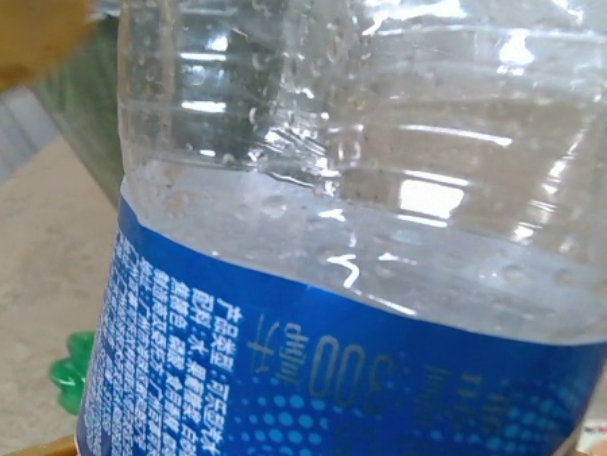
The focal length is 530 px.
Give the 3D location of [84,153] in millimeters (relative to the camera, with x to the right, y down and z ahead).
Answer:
(-148, -50, 359)

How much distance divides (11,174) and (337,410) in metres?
0.84

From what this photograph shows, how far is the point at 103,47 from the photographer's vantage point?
281 mm

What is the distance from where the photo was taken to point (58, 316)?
47.5 centimetres

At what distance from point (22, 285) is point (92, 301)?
0.10 metres

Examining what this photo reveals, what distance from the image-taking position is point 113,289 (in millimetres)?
65

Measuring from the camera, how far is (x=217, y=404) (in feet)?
0.17

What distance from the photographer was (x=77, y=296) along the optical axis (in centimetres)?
49.0

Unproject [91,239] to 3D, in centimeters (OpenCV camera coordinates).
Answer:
(-22.2, 1.2, 55.2)

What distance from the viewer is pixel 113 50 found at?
283 millimetres

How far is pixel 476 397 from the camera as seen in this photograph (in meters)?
0.05

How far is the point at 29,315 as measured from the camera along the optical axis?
48.6cm

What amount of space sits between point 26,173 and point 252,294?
743 mm

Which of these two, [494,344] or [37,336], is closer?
[494,344]

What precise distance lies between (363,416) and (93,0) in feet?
0.37

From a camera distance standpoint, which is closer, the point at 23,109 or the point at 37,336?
the point at 37,336

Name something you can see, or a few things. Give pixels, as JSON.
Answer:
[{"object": "clear bottle", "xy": [382, 184]}]

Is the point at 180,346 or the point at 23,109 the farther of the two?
the point at 23,109
